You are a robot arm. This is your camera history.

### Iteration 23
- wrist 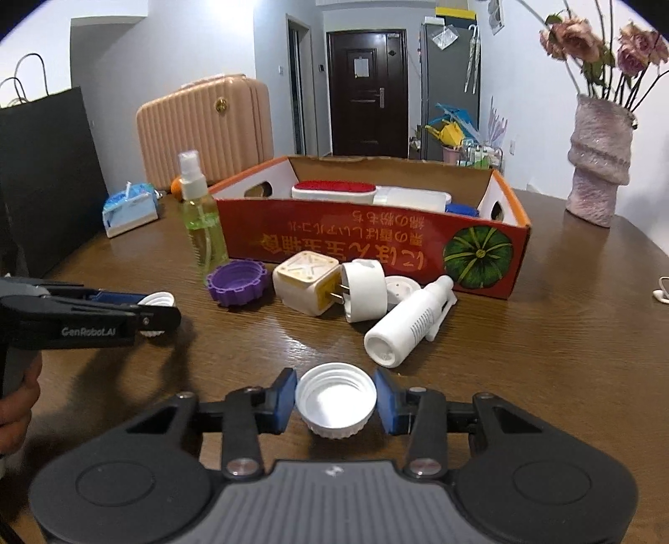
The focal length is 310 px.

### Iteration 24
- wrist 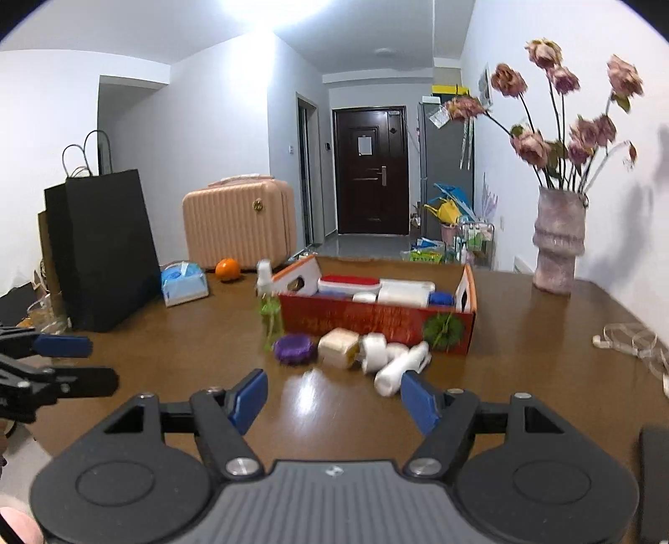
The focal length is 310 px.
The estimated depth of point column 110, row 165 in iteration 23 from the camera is 290.3 cm.
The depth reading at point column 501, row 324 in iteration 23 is 21.7 cm.
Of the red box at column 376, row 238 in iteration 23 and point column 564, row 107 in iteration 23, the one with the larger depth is point column 564, row 107 in iteration 23.
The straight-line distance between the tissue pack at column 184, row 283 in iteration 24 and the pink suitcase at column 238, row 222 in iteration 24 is 21.9 cm.
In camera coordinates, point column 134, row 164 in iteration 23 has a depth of 285.1 cm.
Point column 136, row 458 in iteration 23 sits 5.0 cm from the camera.
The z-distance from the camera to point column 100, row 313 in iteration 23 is 13.2 cm.
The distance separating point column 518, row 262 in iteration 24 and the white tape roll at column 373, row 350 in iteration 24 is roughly 141.9 cm.
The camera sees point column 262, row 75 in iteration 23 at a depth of 223.2 cm.
